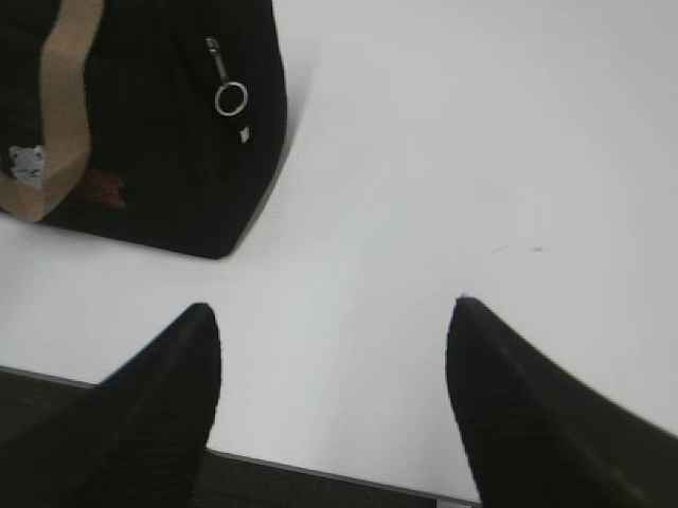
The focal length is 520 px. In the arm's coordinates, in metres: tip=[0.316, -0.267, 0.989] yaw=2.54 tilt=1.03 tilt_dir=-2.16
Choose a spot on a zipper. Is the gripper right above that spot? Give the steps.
Zipper: pixel (236, 90)
Going straight down, the gripper lands at: (338, 493)
Offset right in the image ≈ -0.064 m
Offset up in the image ≈ 0.230 m
Image right, in the arm's axes = (cos(yaw), sin(yaw)) = (cos(2.54), sin(2.54)) = (-0.824, 0.566)
Image up, in the arm's axes = (-sin(yaw), cos(yaw)) = (-0.566, -0.824)
Move = offset right × image right + offset up × image up = -0.064 × (-0.824, 0.566) + 0.230 × (-0.566, -0.824) = (-0.077, -0.226) m
Target = tip + move = (0.316, -0.267) + (-0.077, -0.226) = (0.239, -0.493) m
Distance to move = √((-0.077)² + (-0.226)²) = 0.239 m
Lined up (within 0.02 m)? 0.239 ≥ 0.02, so no
